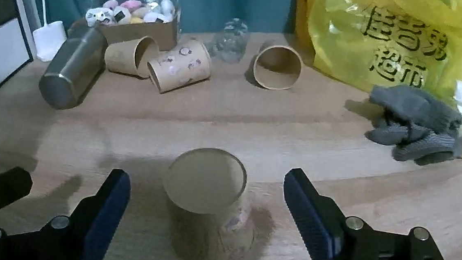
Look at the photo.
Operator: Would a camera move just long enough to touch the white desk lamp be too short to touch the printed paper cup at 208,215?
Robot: No.
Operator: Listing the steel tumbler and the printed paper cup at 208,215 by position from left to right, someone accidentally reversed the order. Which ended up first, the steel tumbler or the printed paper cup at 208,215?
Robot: The printed paper cup.
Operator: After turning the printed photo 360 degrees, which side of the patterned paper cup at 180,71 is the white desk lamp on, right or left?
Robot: Left.
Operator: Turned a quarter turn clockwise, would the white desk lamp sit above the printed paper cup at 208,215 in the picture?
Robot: Yes.
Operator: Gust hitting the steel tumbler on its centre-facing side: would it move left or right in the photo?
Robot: Left.
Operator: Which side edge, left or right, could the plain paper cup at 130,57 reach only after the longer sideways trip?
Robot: Right.
